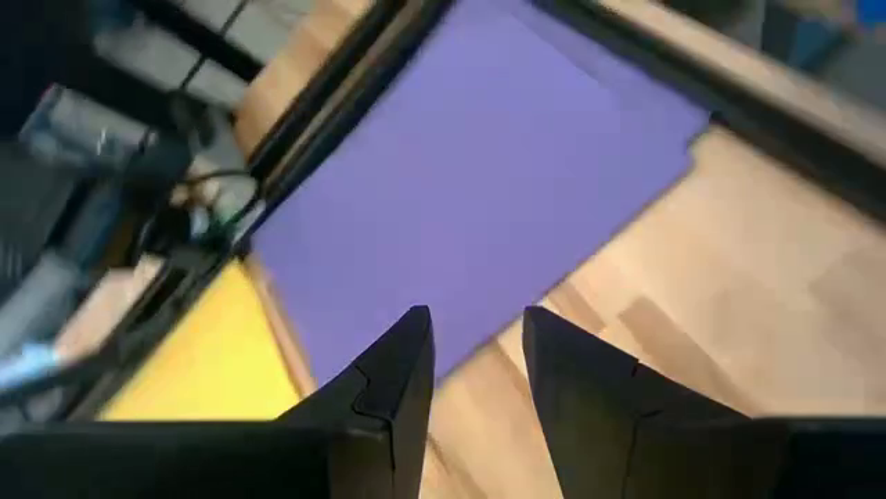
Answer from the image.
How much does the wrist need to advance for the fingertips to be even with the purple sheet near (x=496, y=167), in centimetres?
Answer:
Looking down the gripper's axis, the fingertips are behind the purple sheet near (x=496, y=167) by 21.9 cm.
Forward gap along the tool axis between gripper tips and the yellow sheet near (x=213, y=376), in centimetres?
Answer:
Looking down the gripper's axis, the fingertips are behind the yellow sheet near (x=213, y=376) by 25.1 cm.
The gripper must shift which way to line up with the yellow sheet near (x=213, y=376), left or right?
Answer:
In the photo, the yellow sheet near (x=213, y=376) is found to the left of the gripper.
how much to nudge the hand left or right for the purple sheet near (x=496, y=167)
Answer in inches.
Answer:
Measured sideways from the fingers, the position of the purple sheet near (x=496, y=167) is 1.0 in to the right.
